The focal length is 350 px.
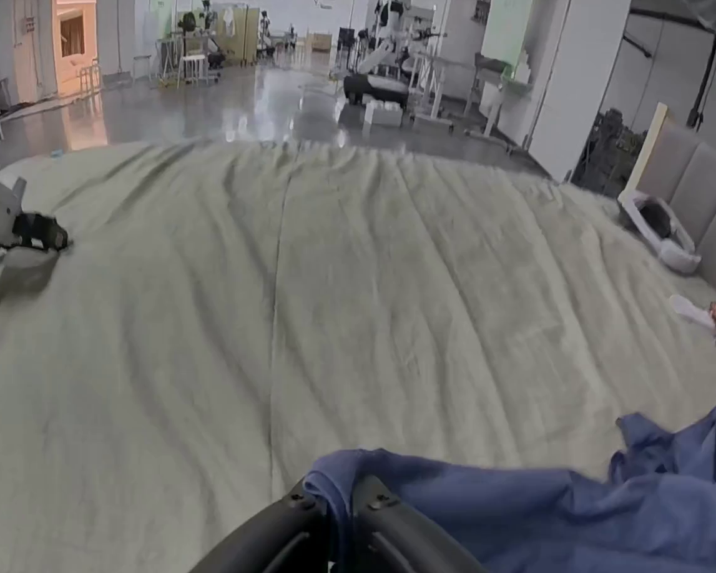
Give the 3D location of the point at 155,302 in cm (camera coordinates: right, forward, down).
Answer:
(-20.9, 32.9, 1.3)

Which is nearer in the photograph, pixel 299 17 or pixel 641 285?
pixel 641 285

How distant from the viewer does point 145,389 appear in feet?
0.823

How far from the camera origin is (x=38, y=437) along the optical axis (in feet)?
0.628

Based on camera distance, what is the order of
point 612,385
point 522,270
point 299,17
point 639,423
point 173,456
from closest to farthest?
1. point 173,456
2. point 639,423
3. point 612,385
4. point 522,270
5. point 299,17

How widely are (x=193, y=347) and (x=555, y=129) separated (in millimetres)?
3301

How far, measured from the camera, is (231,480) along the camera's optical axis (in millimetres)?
210

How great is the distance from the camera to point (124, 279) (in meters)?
0.349

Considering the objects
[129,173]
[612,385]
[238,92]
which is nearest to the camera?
[612,385]

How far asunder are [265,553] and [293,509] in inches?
0.72

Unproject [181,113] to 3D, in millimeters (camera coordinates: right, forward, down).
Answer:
(-1785, 3143, -1849)

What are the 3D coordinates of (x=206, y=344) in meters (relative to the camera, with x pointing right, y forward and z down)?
(-0.137, 0.299, 0.051)

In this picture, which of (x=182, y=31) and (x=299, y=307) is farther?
(x=182, y=31)

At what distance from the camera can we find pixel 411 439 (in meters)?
0.260

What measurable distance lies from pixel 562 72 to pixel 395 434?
346.6cm

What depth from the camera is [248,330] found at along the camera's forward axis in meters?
0.321

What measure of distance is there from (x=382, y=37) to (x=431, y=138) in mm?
1396

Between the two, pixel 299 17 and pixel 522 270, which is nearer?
pixel 522 270

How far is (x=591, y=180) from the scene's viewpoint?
335.8cm

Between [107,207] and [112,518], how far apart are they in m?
0.482

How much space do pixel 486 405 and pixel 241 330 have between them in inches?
9.36

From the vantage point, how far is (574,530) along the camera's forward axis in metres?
0.192

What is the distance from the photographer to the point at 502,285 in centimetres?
45.2
